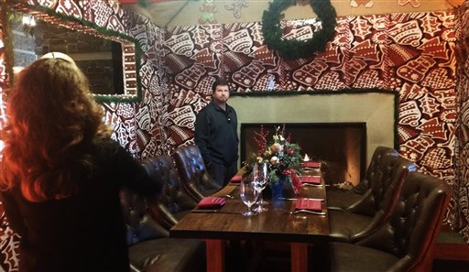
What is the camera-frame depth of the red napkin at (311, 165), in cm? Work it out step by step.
Opposite edges: (302, 164), (320, 165)
Real size across the line of sight ≈ 16.6 cm
Size in pixels = √((320 - 302)² + (165 - 164)²) = 18 px
Focal length ≈ 370 px
Distance = focal length · real size / size in pixels = 370 · 16.6 / 18 = 341.2 cm
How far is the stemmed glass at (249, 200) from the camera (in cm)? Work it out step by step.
Opposite edges: (248, 180), (248, 216)
Real size across the line of sight ≈ 18.9 cm
Size in pixels = 216 - 180 = 36 px
Distance = focal length · real size / size in pixels = 370 · 18.9 / 36 = 194.2 cm
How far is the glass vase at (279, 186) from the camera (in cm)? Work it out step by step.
Opposite edges: (279, 175), (276, 200)
Real size across the line of sight ≈ 15.4 cm
Size in pixels = √((279 - 276)² + (200 - 175)²) = 25 px
Distance = focal length · real size / size in pixels = 370 · 15.4 / 25 = 227.9 cm
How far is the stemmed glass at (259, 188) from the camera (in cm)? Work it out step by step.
Opposite edges: (261, 162), (259, 213)
Real size across the line of sight ≈ 28.4 cm
Size in pixels = √((261 - 259)² + (213 - 162)²) = 51 px
Distance = focal length · real size / size in pixels = 370 · 28.4 / 51 = 206.0 cm
